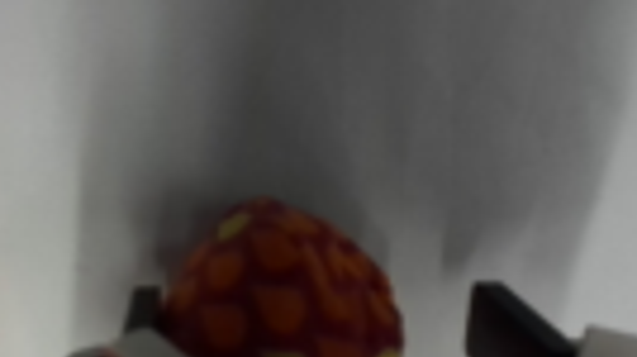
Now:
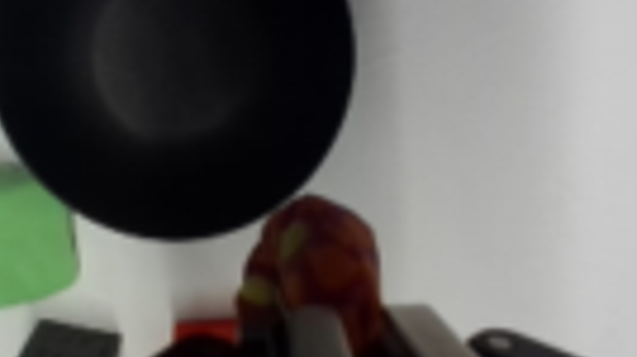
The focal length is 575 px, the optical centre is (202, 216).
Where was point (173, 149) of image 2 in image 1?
out of view
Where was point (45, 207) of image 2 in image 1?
out of view
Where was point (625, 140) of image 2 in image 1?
out of view
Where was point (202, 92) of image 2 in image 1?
out of view
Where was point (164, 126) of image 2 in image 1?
out of view
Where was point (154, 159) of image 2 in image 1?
out of view
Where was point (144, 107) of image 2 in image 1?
out of view
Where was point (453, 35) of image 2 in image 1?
out of view
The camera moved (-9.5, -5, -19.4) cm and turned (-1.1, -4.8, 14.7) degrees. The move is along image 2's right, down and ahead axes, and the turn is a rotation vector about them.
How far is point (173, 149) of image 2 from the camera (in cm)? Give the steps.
Same point in image 1: out of view, so can't triangulate
Estimated depth ≈ 34.1 cm
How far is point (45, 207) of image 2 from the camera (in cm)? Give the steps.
Same point in image 1: out of view, so can't triangulate
Estimated depth ≈ 33.5 cm
